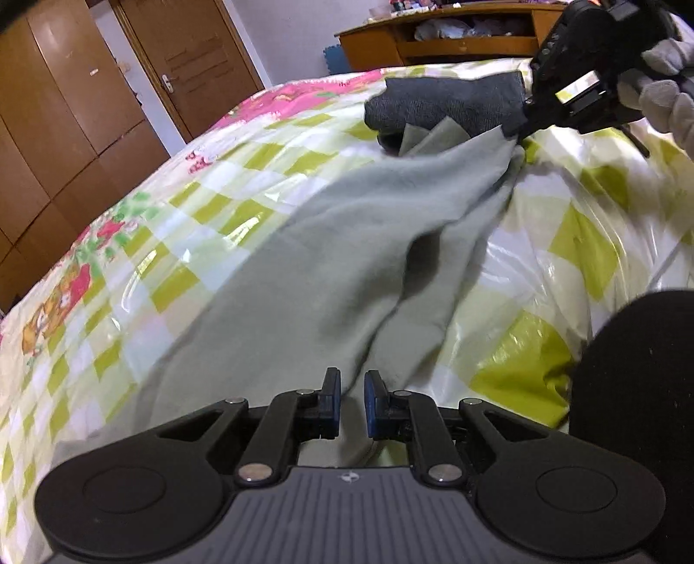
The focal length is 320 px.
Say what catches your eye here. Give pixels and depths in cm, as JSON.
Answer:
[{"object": "glossy checked sheet", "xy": [174, 243], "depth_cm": 37.9}, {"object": "door", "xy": [187, 60], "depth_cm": 187.4}, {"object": "grey-green pants", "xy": [347, 243], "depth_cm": 21.4}, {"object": "folded dark grey knit garment", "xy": [446, 104], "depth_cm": 29.6}]

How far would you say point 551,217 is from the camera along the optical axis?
0.629ft

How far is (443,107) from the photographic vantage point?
0.955 ft

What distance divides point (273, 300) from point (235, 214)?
8.00 inches

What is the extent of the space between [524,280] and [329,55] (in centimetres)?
227.9

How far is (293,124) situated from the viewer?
0.48m

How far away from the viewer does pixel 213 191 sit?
43.9 cm

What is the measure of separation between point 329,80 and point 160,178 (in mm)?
586

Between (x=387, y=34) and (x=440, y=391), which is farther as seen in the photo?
(x=387, y=34)

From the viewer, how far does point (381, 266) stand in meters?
0.19

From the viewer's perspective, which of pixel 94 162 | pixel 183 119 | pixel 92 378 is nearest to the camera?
pixel 92 378

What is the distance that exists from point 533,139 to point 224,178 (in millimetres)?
429

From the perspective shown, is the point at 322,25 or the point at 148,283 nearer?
the point at 148,283

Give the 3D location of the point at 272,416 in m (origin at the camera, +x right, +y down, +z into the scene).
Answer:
(-0.021, 0.032, 0.085)

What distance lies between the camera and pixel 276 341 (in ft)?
0.64

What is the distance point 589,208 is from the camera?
0.19 m

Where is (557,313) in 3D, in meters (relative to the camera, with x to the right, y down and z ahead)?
(0.120, 0.007, 0.160)

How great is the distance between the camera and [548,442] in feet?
0.21
